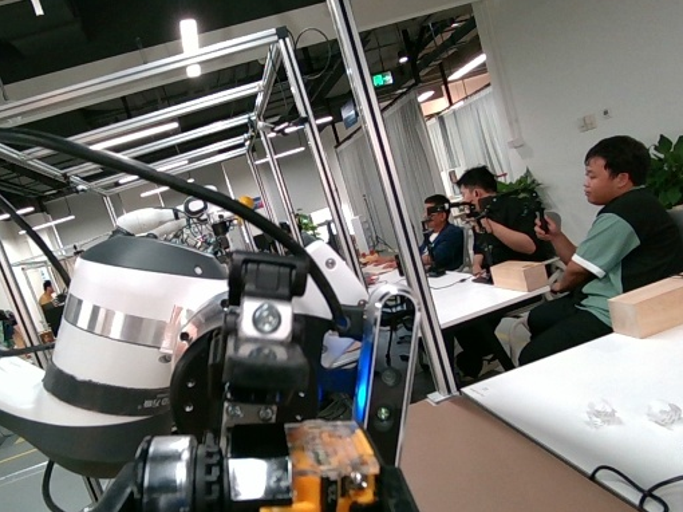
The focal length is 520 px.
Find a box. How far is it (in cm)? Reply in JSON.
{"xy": [671, 302], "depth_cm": 129.3}
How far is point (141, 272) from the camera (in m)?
0.282
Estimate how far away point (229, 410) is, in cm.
15.8
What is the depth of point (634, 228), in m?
1.967
